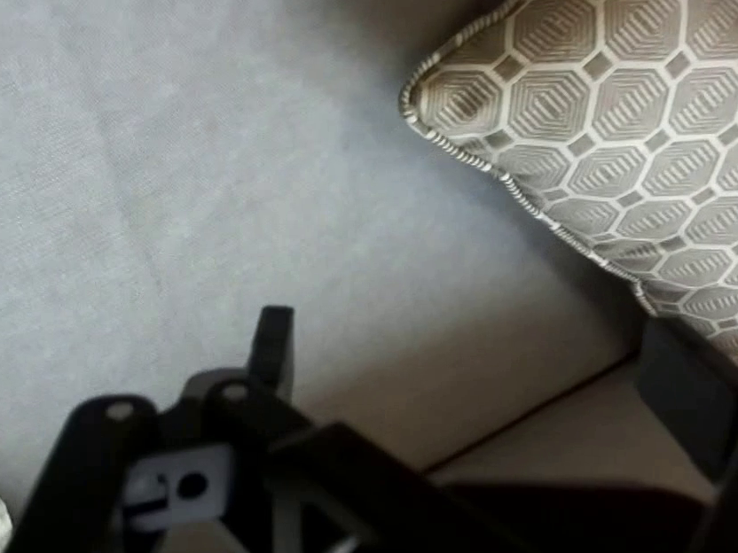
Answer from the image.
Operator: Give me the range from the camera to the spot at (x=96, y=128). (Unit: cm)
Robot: about 36.8 centimetres
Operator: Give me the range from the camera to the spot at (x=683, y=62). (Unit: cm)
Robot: about 37.5 centimetres
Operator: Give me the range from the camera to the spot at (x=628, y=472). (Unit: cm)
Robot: about 54.3 centimetres
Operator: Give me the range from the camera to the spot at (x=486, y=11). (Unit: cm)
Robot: about 46.5 centimetres
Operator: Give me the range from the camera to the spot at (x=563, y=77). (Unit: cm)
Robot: about 36.7 centimetres
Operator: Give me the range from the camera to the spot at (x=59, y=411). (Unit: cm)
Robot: about 40.7 centimetres
